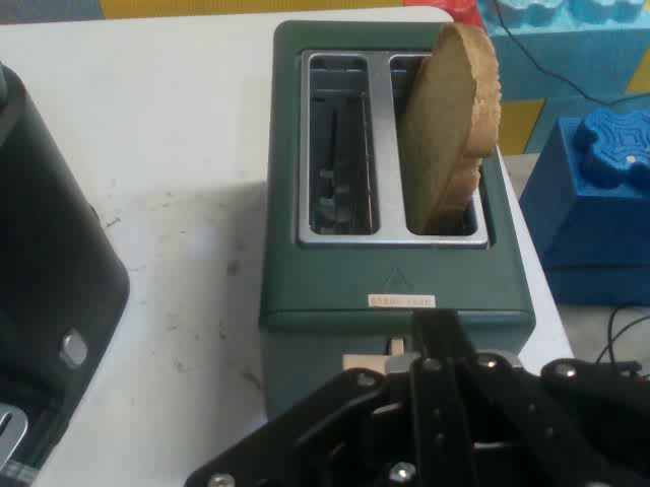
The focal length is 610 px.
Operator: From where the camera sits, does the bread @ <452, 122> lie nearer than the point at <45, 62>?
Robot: yes
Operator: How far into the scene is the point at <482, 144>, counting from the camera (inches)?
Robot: around 11.4 in
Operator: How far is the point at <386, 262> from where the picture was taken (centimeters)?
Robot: around 28.8 cm
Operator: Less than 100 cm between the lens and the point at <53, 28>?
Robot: yes
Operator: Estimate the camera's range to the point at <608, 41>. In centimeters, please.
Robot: around 107.9 cm
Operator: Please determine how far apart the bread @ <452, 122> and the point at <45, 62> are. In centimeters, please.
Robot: around 44.6 cm
